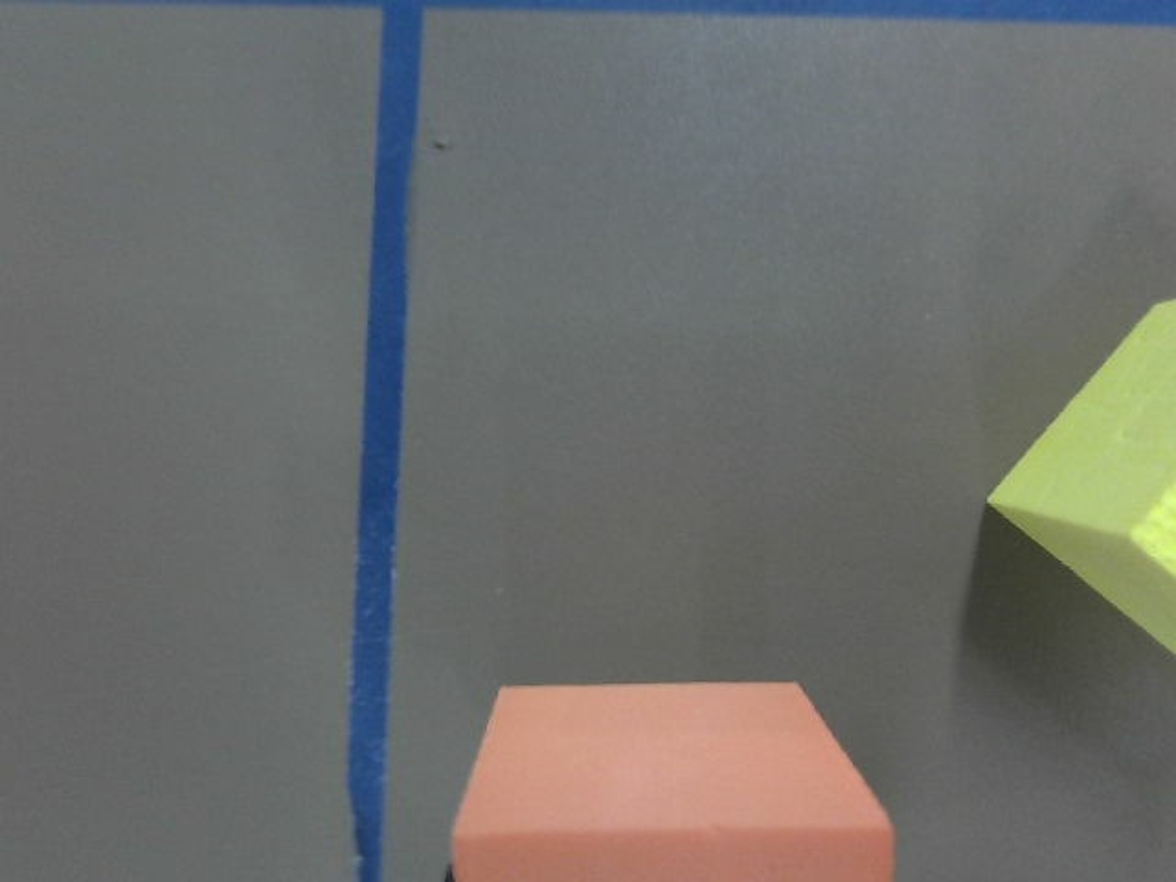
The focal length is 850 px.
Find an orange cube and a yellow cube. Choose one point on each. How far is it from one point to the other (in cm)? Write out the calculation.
Orange cube: at (671, 781), depth ≈ 11.8 cm
Yellow cube: at (1101, 508), depth ≈ 15.2 cm
Difference across the image ≈ 8.8 cm
Depth difference = 15.2 - 11.8 = 3.4 cm
Straight-line distance = √(difference across the image² + depth difference²) = √(8.8² + 3.4²) = 9.4 cm
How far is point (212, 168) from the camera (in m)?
0.214
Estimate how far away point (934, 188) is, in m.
0.202
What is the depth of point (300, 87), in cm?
21.1
